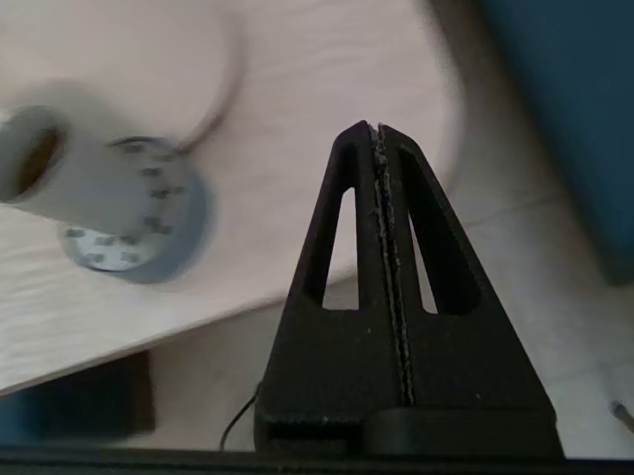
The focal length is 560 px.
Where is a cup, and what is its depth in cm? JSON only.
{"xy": [69, 179], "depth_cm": 36.8}
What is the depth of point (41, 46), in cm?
36.9
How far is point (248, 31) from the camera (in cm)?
54.9
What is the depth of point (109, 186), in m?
0.41
